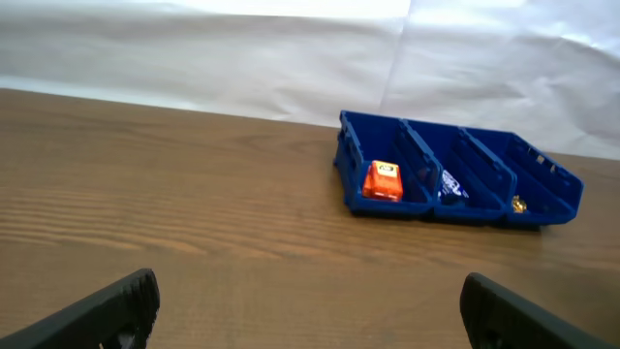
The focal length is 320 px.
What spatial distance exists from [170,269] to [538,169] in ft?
1.587

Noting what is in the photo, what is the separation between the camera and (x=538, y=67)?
0.557m

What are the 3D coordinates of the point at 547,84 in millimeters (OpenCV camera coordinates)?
(452, -167, 574)

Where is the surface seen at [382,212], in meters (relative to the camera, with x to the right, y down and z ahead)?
(0.101, 0.048, 0.402)

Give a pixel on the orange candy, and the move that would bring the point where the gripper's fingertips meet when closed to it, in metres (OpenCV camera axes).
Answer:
(384, 181), offset (0.100, -0.028, 0.293)

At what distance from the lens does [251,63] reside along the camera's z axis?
534 mm

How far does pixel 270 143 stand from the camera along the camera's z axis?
1.746 ft

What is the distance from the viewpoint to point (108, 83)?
1.803ft

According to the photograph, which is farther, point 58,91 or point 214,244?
point 58,91

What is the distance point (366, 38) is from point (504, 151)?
28.7 centimetres

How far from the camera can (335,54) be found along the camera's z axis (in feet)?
1.738

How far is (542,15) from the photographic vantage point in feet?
1.682

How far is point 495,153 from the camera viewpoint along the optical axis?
501 mm

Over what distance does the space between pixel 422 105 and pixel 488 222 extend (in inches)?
10.20

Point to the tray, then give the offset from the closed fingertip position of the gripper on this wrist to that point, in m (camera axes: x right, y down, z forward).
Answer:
(455, 209), offset (0.189, 0.007, 0.292)

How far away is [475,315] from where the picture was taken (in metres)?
0.084

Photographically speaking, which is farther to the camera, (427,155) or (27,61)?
(27,61)

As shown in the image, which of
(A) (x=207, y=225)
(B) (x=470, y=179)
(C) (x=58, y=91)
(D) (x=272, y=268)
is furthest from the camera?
(C) (x=58, y=91)

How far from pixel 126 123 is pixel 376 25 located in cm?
43.8
